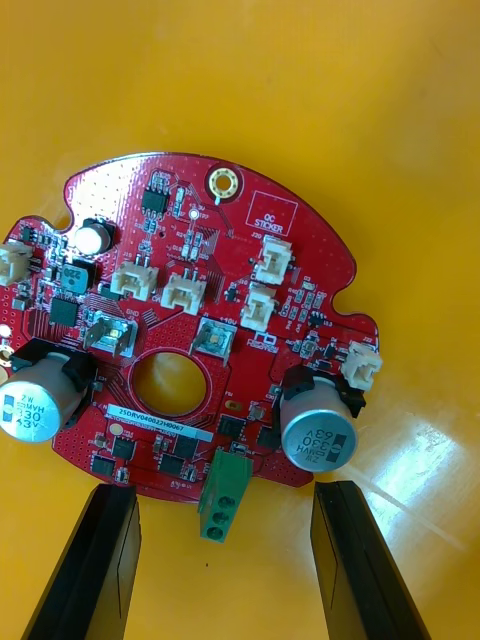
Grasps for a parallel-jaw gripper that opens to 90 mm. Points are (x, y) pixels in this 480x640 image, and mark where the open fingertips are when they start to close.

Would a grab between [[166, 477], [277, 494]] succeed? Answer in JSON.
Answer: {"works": true}

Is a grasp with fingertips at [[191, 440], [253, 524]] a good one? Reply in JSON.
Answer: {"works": true}

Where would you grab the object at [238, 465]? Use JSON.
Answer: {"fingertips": [[166, 465], [277, 500]]}

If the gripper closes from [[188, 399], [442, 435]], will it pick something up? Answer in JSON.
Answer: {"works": true}

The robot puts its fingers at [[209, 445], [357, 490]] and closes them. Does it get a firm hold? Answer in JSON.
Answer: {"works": false, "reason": "slips"}

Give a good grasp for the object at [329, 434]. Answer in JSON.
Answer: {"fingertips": [[239, 368], [398, 421]]}

